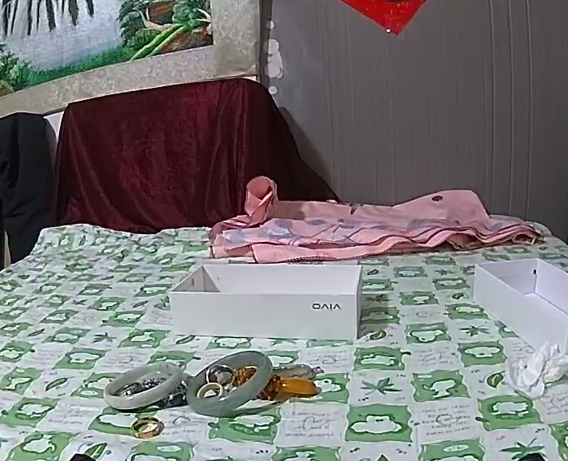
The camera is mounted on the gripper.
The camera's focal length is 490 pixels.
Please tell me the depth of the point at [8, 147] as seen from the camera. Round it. 106 cm.
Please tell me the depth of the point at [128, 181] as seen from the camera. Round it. 95 cm.
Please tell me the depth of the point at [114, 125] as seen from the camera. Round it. 94 cm.
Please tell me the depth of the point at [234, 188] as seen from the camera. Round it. 91 cm.
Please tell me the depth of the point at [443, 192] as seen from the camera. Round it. 104 cm.
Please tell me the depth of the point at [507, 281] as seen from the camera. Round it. 52 cm.
